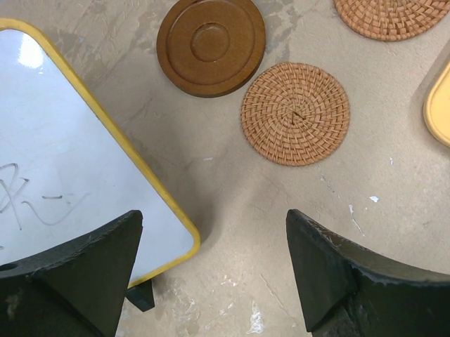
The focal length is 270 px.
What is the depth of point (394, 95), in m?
0.245
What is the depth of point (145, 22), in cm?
29.2
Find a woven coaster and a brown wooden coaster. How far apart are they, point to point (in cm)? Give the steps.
Woven coaster: at (296, 110), depth ~ 25.5 cm
Brown wooden coaster: at (211, 40), depth ~ 27.2 cm
Difference in the image plane ~ 10.9 cm
Depth difference = 27.2 - 25.5 = 1.7 cm
Distance = sqrt(difference in the image plane**2 + depth difference**2) = sqrt(10.9**2 + 1.7**2) = 11.0 cm
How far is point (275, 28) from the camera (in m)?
0.267
